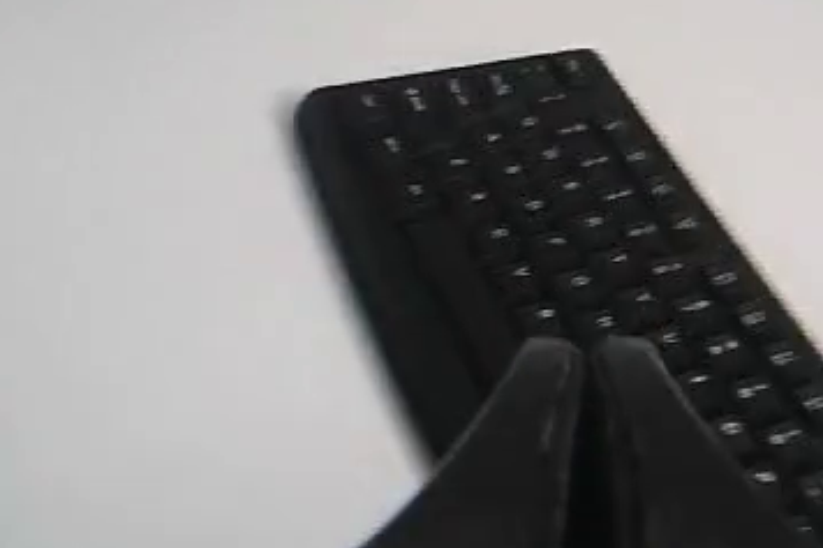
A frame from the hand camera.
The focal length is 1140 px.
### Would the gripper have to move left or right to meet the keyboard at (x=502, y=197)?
Left!

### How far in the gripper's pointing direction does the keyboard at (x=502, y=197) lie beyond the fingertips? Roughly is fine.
About 0.30m.

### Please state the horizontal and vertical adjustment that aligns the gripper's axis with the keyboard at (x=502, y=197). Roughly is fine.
0.02m left, 0.09m down.

